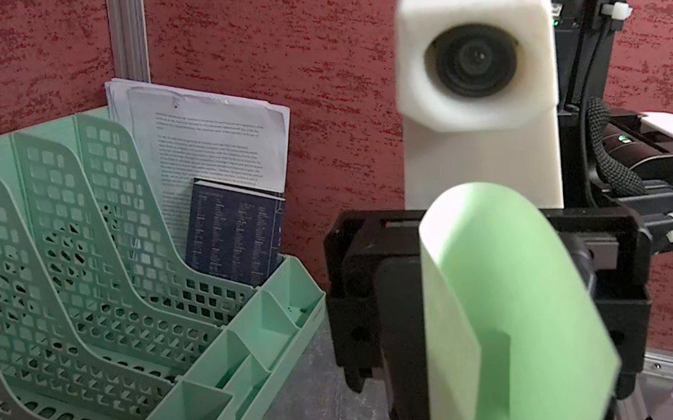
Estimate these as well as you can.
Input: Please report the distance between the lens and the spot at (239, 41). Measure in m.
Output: 0.745 m from the camera.
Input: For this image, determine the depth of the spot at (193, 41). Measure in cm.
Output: Estimated at 76.9 cm.
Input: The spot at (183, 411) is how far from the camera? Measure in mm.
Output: That's 598 mm.
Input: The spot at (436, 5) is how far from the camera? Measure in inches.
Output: Roughly 3.6 in from the viewpoint.
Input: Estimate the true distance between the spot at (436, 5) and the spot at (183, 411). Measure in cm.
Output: 58.6 cm
